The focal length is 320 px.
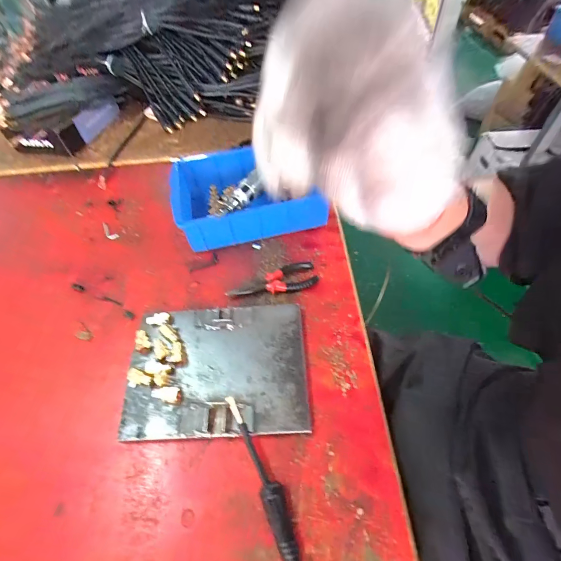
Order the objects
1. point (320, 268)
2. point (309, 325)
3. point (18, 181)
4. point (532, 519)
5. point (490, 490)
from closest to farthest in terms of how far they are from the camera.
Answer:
point (532, 519) → point (490, 490) → point (309, 325) → point (320, 268) → point (18, 181)

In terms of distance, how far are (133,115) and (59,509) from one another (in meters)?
0.966

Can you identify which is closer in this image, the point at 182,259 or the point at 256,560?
the point at 256,560

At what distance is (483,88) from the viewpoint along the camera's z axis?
1925mm

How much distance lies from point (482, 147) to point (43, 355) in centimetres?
191.2

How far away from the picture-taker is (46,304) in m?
0.548

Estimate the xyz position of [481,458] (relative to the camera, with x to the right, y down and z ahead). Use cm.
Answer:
(22.8, 20.2, 35.8)

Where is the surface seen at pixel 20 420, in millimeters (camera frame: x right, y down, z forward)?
(-358, 193, 434)

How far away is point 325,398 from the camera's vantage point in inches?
17.29

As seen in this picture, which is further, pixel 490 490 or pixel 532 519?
pixel 490 490

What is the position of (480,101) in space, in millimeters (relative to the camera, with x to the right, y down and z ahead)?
(1236, -1110, 1954)

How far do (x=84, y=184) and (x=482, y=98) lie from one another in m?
2.264

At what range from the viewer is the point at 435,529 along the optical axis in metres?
0.351

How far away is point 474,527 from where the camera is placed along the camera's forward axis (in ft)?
1.125

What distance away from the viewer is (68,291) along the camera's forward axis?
0.568 metres

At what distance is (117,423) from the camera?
43.4 centimetres

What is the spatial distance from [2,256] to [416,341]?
2.597 ft

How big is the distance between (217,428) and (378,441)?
20.9cm

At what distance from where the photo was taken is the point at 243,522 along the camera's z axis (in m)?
0.366

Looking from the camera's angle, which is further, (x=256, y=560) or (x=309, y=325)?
(x=309, y=325)

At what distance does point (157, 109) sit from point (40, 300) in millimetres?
619

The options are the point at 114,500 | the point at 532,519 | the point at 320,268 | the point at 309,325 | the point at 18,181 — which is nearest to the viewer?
the point at 532,519

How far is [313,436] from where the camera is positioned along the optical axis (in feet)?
1.363
